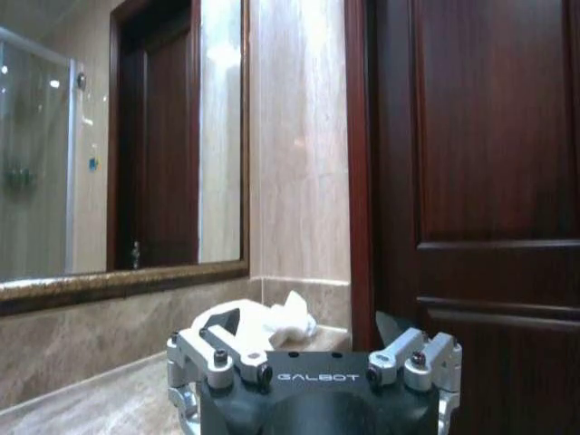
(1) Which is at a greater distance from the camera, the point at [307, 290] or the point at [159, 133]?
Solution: I think the point at [159, 133].
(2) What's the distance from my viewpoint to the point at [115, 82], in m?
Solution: 1.74 metres, roughly.
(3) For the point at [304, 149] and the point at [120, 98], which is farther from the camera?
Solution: That's the point at [120, 98].
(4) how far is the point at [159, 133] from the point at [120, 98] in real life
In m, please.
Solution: I get 0.31 metres.
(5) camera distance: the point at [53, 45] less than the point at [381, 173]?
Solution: Nope.
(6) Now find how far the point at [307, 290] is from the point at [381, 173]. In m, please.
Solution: The distance is about 0.41 metres.
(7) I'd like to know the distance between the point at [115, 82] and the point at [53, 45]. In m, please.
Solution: approx 0.73 metres
